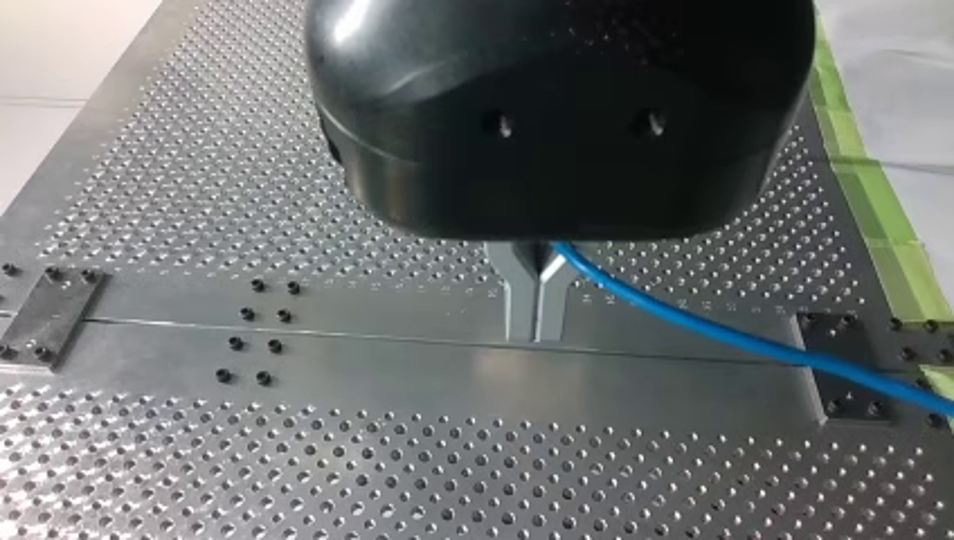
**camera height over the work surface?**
About 17.3 inches.

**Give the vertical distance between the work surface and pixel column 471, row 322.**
About 0.0 inches.

